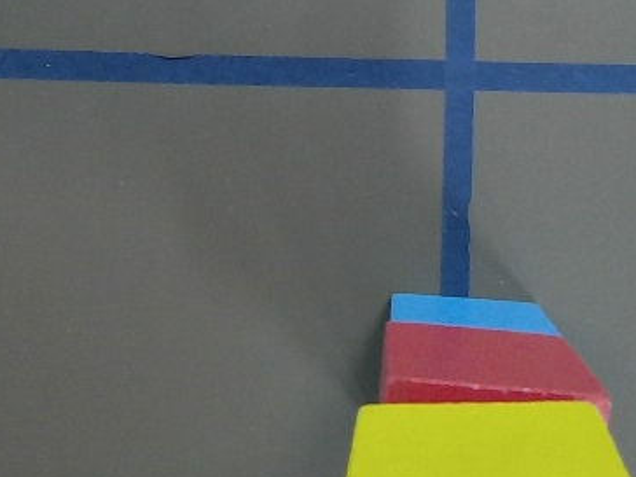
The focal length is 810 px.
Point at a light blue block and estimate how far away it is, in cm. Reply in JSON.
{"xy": [507, 315], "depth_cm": 25.6}
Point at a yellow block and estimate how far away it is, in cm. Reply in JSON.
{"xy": [472, 470], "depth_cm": 15.1}
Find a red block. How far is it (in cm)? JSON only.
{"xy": [434, 362], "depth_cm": 19.7}
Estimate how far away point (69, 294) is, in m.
0.273
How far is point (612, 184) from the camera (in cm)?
27.8
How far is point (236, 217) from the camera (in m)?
0.275
